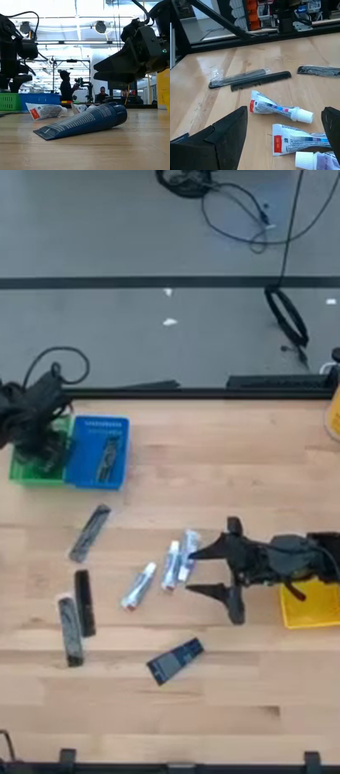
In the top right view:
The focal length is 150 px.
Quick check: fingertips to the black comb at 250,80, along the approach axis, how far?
21.1 cm
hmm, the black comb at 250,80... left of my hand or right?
left
